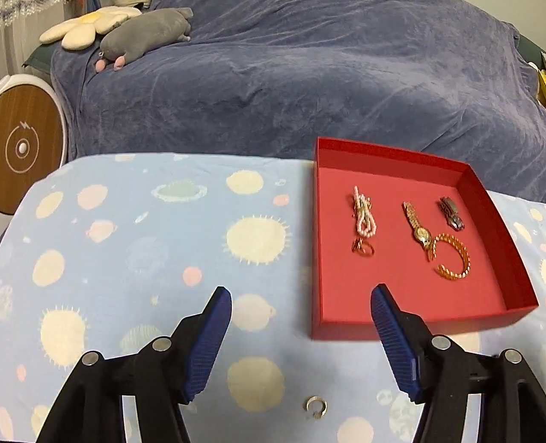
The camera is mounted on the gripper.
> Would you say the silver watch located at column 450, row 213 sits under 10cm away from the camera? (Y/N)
N
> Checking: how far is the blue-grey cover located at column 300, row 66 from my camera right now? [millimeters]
Close to 707mm.
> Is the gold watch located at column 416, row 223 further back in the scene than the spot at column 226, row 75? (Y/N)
N
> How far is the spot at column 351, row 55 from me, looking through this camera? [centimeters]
I'd estimate 80.9cm.
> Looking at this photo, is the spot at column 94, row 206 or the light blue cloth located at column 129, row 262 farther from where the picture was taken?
That's the spot at column 94, row 206.
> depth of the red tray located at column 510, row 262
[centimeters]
21.4cm from the camera.
